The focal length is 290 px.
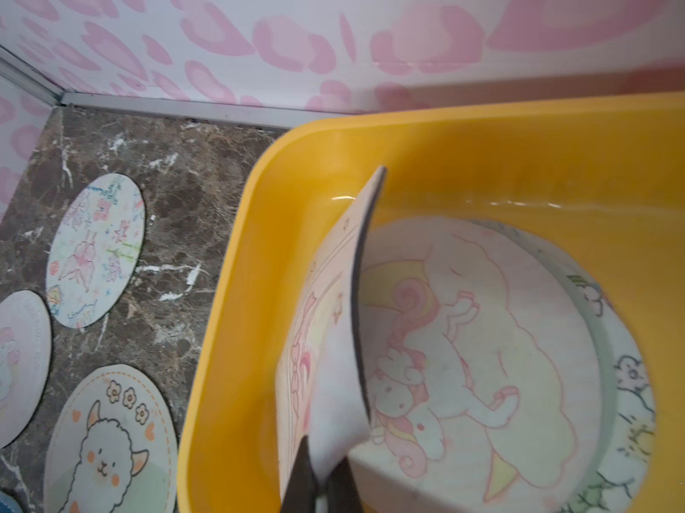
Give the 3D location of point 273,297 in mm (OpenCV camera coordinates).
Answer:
(-54, 30, 217)

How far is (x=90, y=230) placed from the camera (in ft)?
1.102

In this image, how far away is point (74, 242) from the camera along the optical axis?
34.0 cm

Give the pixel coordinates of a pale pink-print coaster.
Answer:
(327, 355)

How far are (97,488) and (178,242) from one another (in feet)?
0.757

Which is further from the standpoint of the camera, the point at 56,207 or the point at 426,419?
the point at 56,207

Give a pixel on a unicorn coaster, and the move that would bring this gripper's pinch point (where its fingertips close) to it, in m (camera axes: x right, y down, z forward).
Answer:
(488, 355), offset (0.089, 0.004, 0.084)

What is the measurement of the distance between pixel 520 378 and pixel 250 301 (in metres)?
0.169

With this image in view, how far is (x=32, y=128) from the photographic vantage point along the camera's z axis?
46.6 cm

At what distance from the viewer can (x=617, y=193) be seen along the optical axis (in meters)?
0.175

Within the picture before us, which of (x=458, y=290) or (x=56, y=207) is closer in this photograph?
(x=458, y=290)

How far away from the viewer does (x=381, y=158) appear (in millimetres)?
193

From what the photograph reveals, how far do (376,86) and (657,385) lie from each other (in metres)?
0.250

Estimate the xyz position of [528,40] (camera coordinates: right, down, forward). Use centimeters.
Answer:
(10.7, -11.8, 17.9)

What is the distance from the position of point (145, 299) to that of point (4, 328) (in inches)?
10.07

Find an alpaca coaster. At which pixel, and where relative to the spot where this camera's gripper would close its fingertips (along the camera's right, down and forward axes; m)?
(109, 444), offset (-0.223, 0.120, 0.165)

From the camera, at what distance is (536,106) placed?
0.484 feet

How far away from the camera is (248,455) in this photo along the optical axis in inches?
7.70

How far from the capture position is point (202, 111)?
1.107ft

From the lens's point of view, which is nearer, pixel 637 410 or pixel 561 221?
pixel 637 410
